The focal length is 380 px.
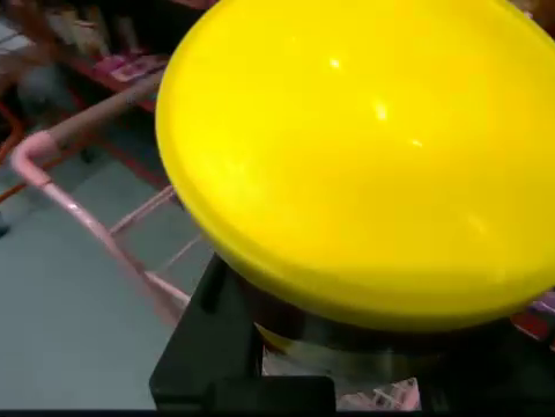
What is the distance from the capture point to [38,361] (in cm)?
131.4

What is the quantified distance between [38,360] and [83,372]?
7.00 inches

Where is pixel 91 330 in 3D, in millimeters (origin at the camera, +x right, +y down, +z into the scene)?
(-657, 437, 1375)

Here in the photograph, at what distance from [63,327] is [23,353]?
0.136m

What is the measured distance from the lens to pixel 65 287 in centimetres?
151.5

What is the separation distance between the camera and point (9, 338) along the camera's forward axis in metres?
1.388

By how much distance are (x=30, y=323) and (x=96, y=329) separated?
256mm

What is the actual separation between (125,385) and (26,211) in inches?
41.05

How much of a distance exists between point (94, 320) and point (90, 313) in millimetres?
36

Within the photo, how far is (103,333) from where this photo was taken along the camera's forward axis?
1.364 metres

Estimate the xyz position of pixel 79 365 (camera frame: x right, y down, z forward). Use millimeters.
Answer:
(-659, 526, 1289)

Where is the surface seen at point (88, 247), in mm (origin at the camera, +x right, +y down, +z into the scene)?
(-793, 167, 1641)

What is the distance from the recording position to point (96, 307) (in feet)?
4.734

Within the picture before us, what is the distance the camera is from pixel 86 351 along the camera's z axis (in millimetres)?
1320

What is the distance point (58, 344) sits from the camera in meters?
1.352

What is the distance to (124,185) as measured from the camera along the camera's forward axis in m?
1.922

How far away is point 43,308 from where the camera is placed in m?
1.459
